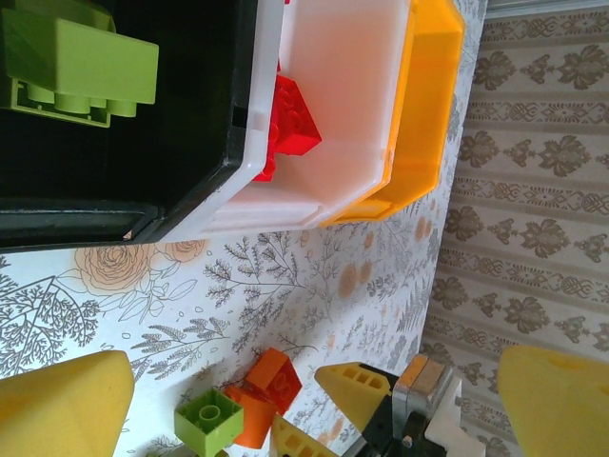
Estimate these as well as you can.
Between the black bin located at [190, 143] and pixel [528, 267], the one lying at greater depth is pixel [528, 267].
The estimated depth of the white bin located at [333, 143] from the camera is 9.4 inches.
From the lens, pixel [114, 224] is about 5.4 inches away.
The z-distance from the camera to pixel [325, 408] is 16.6 inches.
From the lens, pixel [435, 77] is about 12.4 inches away.
Relative to the camera, pixel [114, 89] sits at a depth of 4.5 inches.
